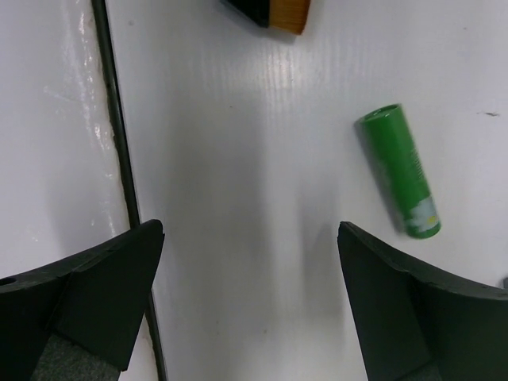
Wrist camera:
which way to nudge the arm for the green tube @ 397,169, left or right right
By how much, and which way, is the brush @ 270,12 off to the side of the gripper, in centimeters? right 0.9
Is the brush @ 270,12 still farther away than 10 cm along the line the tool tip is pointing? No.
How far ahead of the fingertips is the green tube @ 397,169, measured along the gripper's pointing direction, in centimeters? 2.0
